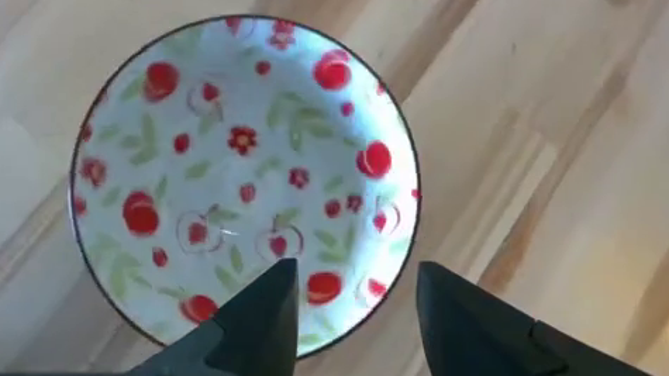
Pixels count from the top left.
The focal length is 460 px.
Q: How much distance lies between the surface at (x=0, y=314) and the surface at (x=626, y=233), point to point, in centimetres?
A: 32.2 centimetres or so.
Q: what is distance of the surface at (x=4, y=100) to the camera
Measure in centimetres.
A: It's roughly 18.7 centimetres from the lens.
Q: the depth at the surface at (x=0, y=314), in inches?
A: It's about 7.1 inches away.
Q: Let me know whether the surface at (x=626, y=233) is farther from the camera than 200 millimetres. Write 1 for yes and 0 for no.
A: 1
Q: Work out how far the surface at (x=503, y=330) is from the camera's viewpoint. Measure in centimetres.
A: The surface at (x=503, y=330) sits about 7.2 centimetres away.
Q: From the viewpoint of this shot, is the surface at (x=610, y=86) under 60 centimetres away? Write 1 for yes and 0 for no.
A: 1
